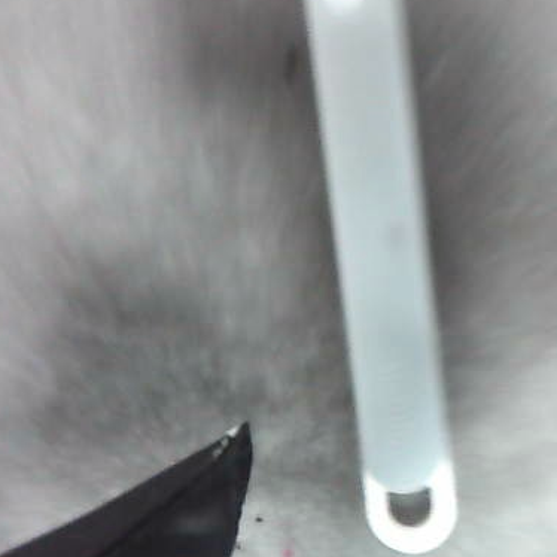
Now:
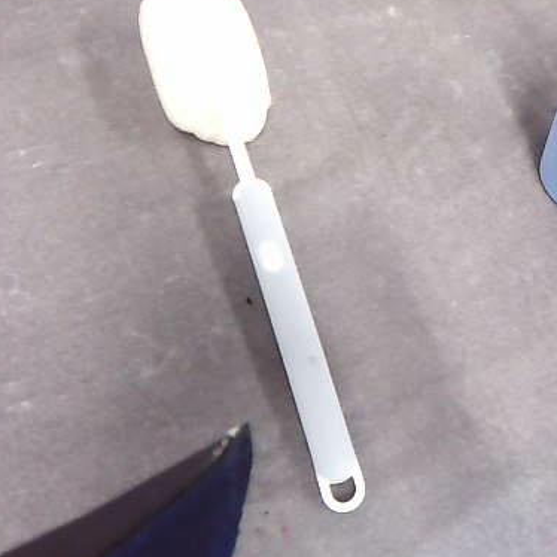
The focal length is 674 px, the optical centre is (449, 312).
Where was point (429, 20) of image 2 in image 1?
out of view
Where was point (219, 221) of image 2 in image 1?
out of view
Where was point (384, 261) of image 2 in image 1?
out of view
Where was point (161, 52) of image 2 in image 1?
out of view
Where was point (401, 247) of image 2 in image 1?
out of view
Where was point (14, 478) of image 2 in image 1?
out of view
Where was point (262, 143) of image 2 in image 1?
out of view
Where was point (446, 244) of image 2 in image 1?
out of view
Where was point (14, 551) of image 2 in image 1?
on the gripper
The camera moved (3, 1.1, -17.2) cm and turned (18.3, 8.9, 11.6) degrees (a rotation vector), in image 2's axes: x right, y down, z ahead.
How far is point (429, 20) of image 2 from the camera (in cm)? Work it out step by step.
Same point in image 1: out of view, so can't triangulate
Depth by eye: about 43.7 cm
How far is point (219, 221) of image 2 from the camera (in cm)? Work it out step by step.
Same point in image 1: out of view, so can't triangulate
Depth by eye: about 34.5 cm
